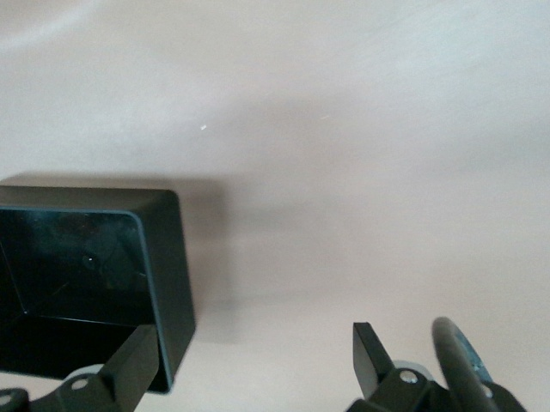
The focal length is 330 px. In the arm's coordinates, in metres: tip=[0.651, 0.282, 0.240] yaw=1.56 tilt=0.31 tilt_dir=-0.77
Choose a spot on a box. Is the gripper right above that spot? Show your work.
Box: at (168, 257)
Where the gripper would land: (310, 188)
Error right in the picture ≈ -0.154 m
Error up in the picture ≈ -0.070 m
Picture right, in the arm's axes = (cos(yaw), sin(yaw)) = (cos(1.56), sin(1.56)) = (0.011, 1.000)
Picture up, in the arm's axes = (-sin(yaw), cos(yaw)) = (-1.000, 0.011)
Move = error right · picture right + error up · picture up = -0.154 · (0.011, 1.000) + (-0.070) · (-1.000, 0.011) = (0.068, -0.155) m
Target = tip + move = (0.651, 0.282) + (0.068, -0.155) = (0.719, 0.127) m
Length of the move = √(0.068² + (-0.155)²) = 0.169 m
Lined up (within 0.02 m)? 0.169 ≥ 0.02, so no
